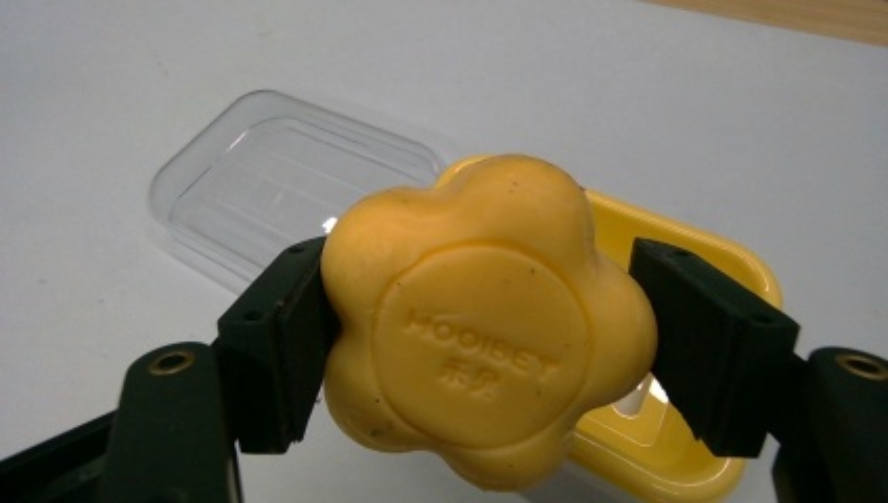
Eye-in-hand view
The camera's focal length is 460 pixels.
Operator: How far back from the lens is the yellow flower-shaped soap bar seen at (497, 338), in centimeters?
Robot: 7.3
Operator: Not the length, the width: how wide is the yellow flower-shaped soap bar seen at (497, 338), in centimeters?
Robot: 5.4
